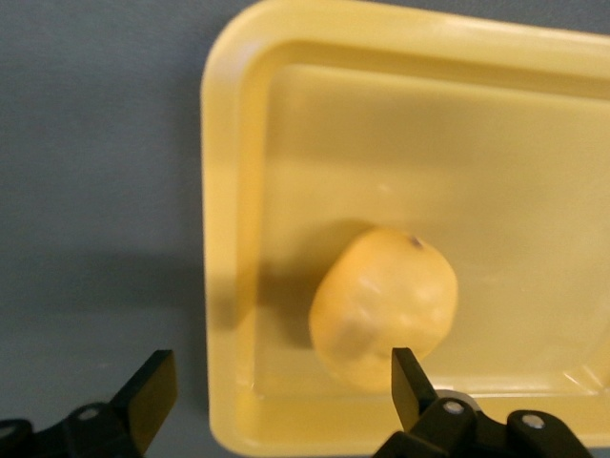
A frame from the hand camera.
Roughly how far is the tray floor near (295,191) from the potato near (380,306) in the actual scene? 72 mm
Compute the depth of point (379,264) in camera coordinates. 188 mm
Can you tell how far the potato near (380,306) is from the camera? 187 mm
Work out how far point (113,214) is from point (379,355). 154 mm
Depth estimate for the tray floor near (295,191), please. 181 mm
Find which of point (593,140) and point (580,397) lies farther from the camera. Point (580,397)
